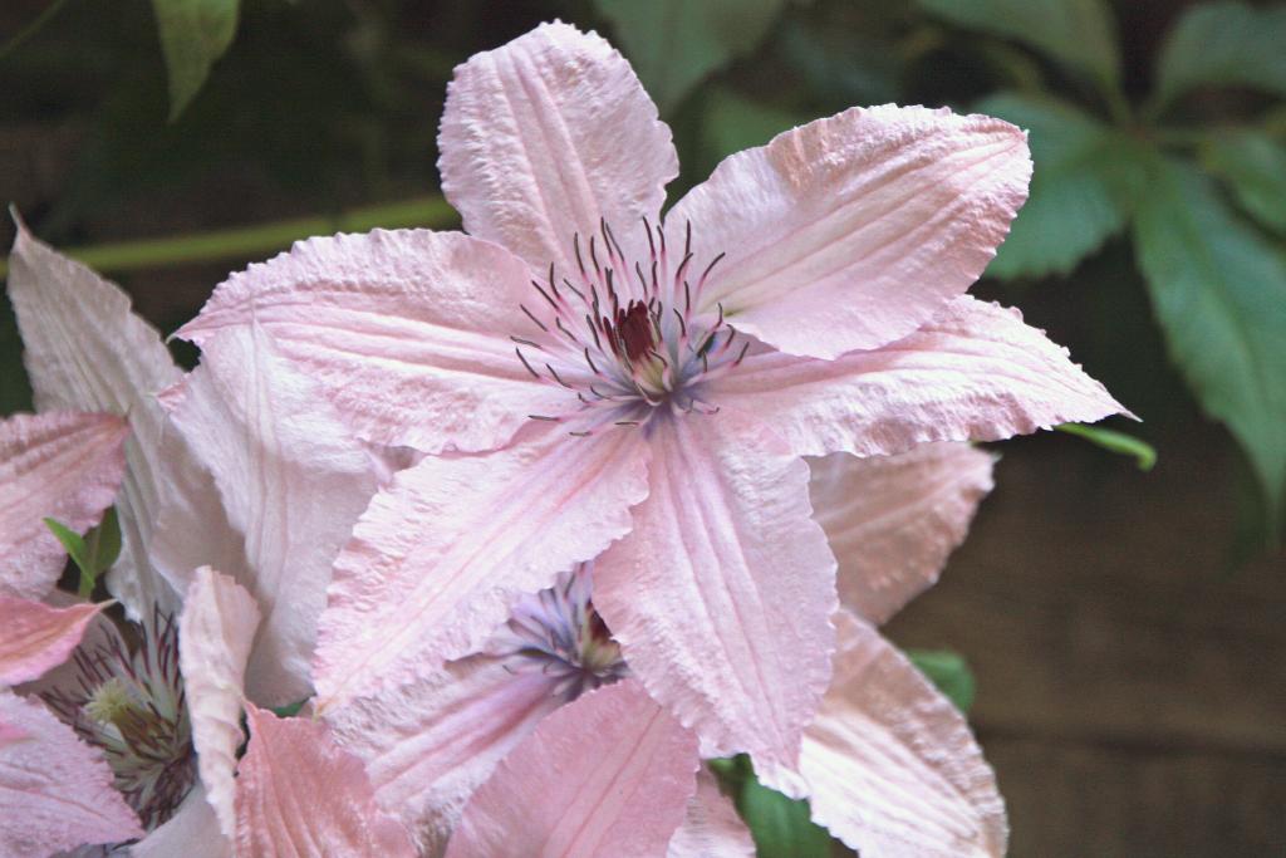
What distance is the striped petal near <102, 378> from the camera at?
318 mm
Give me the depth of the clematis flower near <649, 377>.
306 mm
What's the range from the camera to the purple stamen cluster near <627, 332>?
304 mm
Could you estimate how far the pink petal near <922, 388> is from the camera?
282 mm
Estimate the true distance between the surface at <875, 514> and the clematis flower near <649, 377>.
67 mm
I want the one farther from the camera, the surface at <795, 670> or the surface at <875, 514>.
the surface at <875, 514>
what is distance of the surface at <5, 442> to the camera
311 mm
Estimate depth: the surface at <770, 251>.
299 mm
